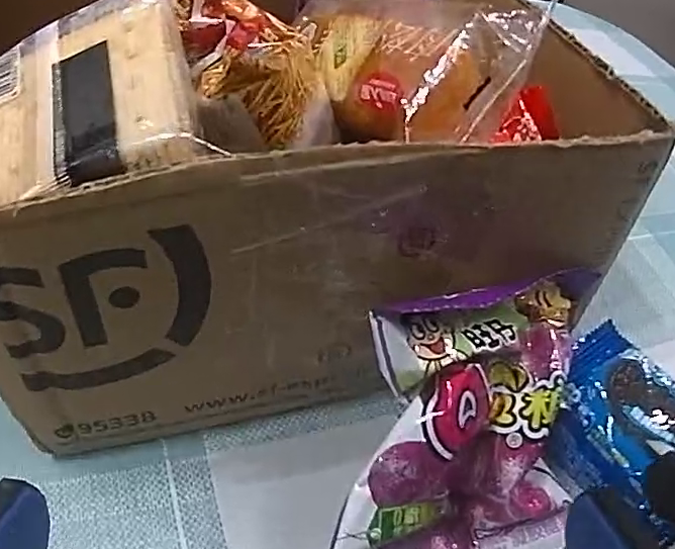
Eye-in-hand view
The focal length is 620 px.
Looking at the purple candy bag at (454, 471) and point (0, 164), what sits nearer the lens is point (0, 164).
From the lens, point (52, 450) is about 0.190m away.
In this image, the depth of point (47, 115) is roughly 0.159m.
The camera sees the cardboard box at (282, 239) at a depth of 0.150m.
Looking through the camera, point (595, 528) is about 0.096m away.
